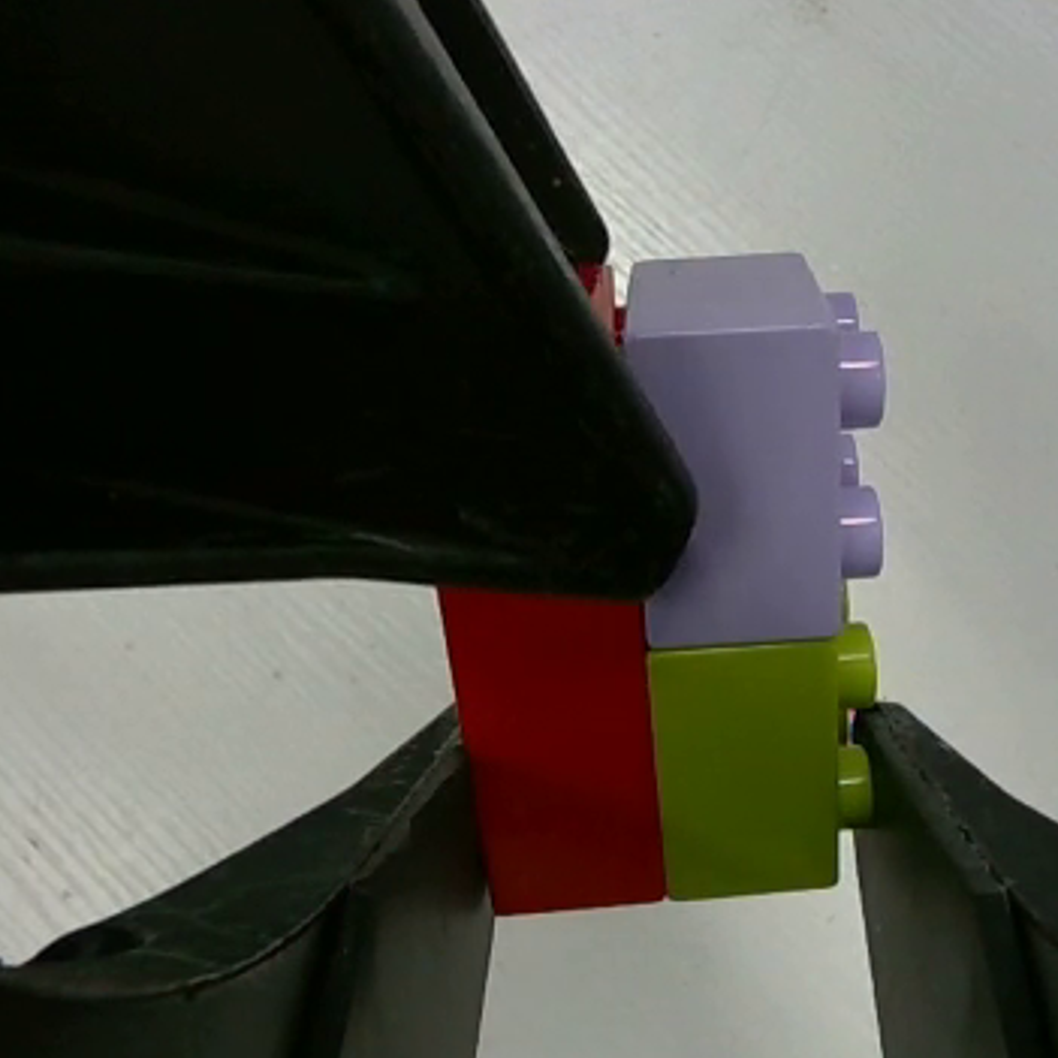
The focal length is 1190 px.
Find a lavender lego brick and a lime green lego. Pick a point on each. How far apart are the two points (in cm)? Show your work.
Lavender lego brick: pixel (752, 360), depth ≈ 10.4 cm
Lime green lego: pixel (764, 782), depth ≈ 12.4 cm
Difference in the image plane ≈ 4.1 cm
Depth difference = 12.4 - 10.4 = 2.0 cm
Total distance = sqrt(difference in the image plane^2 + depth difference^2) = sqrt(4.1^2 + 2.0^2) = 4.6 cm
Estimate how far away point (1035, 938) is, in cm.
7.4
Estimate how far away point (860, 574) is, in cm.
11.5
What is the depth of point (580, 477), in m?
0.095
